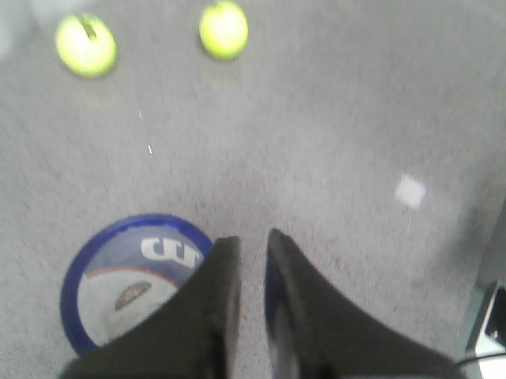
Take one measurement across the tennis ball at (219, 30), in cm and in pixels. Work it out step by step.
Physical size ≈ 6.6 cm
Endpoints: (199, 30), (247, 30)
Apparent size = 247 − 199 = 48 px
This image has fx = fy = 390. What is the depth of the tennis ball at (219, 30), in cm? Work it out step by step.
Distance from the camera = focal length × physical size / apparent size = 390 × 6.6 / 48 = 53.6 cm
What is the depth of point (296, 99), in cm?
55.1
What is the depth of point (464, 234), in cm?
47.6
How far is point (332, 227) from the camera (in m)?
0.454
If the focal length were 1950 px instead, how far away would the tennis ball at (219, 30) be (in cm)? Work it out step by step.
Distance from the camera = focal length × physical size / apparent size = 1950 × 6.6 / 48 = 268.1 cm
